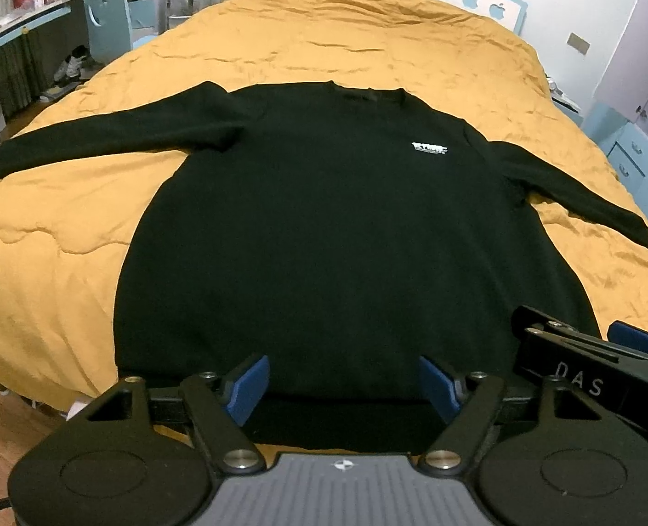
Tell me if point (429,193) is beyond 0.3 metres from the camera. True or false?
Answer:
true
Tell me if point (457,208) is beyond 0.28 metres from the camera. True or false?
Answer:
true
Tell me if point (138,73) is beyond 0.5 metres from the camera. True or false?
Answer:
true
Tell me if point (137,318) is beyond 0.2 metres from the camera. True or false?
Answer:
true
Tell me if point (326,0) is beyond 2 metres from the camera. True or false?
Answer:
false
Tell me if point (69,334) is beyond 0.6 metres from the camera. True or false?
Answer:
false
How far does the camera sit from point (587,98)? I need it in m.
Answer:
~1.659 metres
